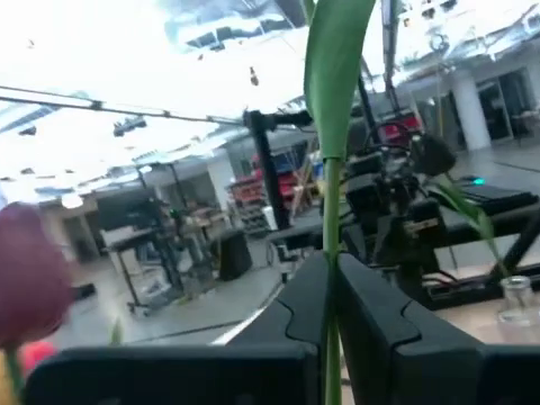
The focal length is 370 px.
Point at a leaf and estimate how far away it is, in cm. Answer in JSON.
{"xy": [339, 18], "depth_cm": 10.2}
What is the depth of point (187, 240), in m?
4.659
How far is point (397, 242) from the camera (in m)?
0.510
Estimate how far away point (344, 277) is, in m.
0.089
